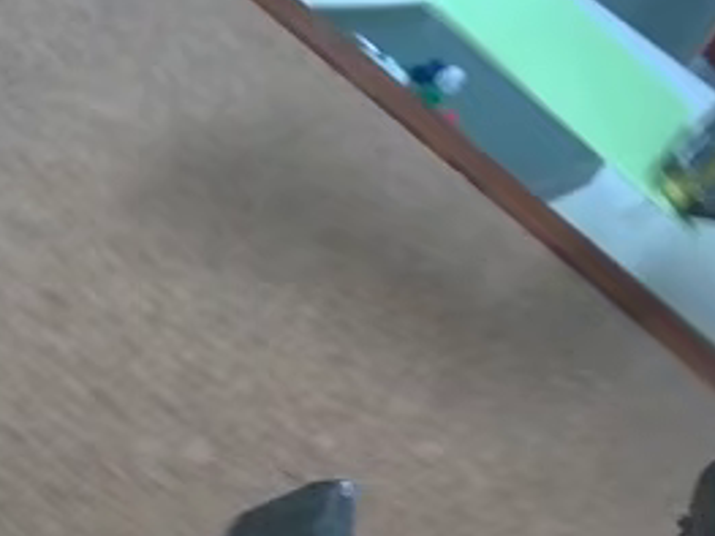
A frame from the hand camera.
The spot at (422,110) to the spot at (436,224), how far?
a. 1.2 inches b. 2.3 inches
b
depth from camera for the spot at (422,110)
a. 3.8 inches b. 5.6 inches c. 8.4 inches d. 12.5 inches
d
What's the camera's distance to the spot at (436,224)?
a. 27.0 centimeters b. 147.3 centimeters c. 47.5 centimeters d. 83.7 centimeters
a
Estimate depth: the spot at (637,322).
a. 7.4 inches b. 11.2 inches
b
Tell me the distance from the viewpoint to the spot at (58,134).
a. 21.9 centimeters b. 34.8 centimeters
a
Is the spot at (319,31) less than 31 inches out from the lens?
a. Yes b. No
a
